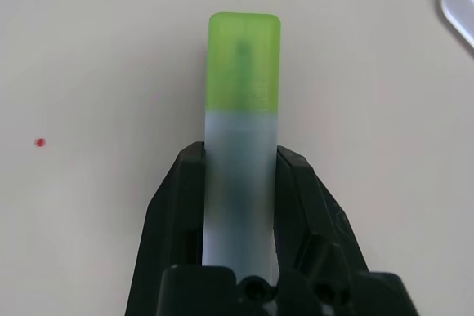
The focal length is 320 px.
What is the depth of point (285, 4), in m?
0.15
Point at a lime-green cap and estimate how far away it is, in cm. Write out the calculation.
Pixel: (241, 60)
Edges: (241, 111), (245, 13)
Apparent size = sqrt((245 - 241)^2 + (111 - 13)^2) = 98 px
Physical size: about 3.3 cm
Distance = focal length * physical size / apparent size = 320 * 3.3 / 98 = 10.8 cm
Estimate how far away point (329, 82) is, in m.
0.14
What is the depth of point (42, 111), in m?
0.15
